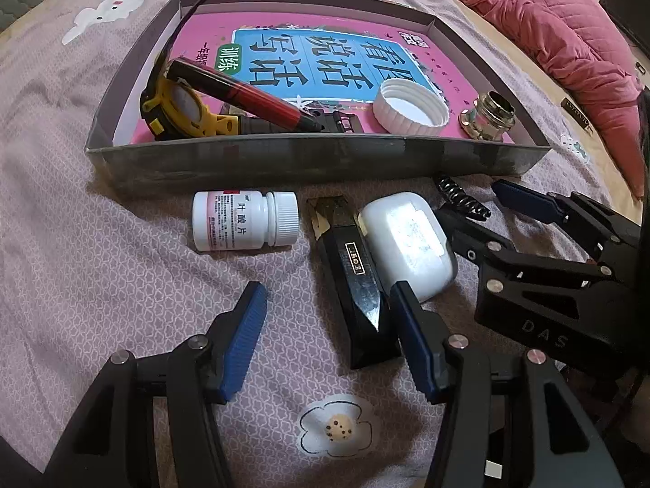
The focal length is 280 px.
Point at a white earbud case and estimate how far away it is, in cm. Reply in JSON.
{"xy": [405, 243], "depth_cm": 13.1}
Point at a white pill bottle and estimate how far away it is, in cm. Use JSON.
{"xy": [242, 220], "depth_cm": 11.1}
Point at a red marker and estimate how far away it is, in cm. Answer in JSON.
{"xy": [242, 97], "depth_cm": 11.1}
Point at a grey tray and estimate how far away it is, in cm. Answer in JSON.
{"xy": [315, 163], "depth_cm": 12.9}
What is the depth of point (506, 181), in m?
0.173
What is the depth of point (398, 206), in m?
0.141
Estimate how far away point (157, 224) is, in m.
0.112
